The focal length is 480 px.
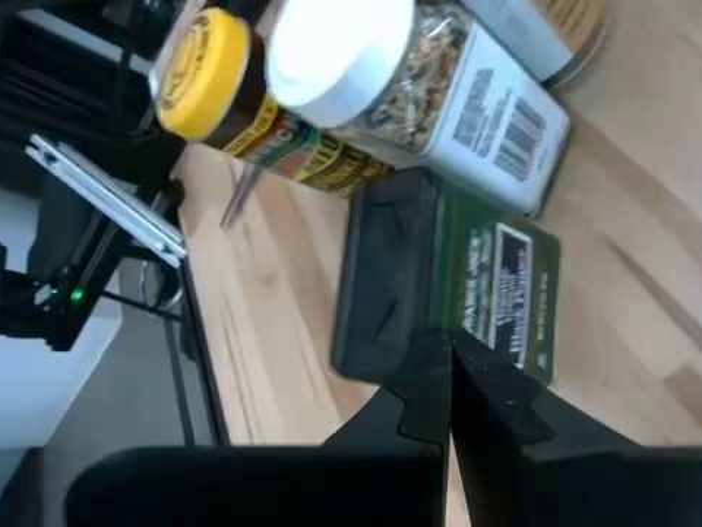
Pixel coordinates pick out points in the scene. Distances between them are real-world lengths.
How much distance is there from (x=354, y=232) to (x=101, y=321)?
2.788 m

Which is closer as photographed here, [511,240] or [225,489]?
[225,489]

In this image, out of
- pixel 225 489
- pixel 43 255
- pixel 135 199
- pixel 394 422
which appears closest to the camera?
pixel 225 489

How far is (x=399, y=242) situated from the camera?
0.405 ft

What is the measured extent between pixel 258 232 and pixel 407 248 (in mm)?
230

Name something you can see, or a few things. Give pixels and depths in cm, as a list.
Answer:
- white-lidded jar (410, 66): 11.7 cm
- green tin (481, 287): 13.1 cm

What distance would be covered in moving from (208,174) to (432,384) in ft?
1.243

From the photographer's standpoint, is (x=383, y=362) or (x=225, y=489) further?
(x=383, y=362)

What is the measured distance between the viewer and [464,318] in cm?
12.6

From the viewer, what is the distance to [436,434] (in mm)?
60

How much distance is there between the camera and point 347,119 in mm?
123

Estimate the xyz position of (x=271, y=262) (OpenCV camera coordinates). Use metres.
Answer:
(-0.051, 0.000, 0.317)

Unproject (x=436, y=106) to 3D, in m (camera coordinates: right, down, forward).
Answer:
(0.023, -0.043, 0.126)

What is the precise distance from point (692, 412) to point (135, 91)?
2.818 m

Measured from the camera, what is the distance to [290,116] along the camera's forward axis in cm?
18.8

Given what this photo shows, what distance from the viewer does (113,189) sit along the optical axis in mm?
423

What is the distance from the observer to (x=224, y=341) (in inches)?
13.42

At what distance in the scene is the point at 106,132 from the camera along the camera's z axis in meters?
0.448
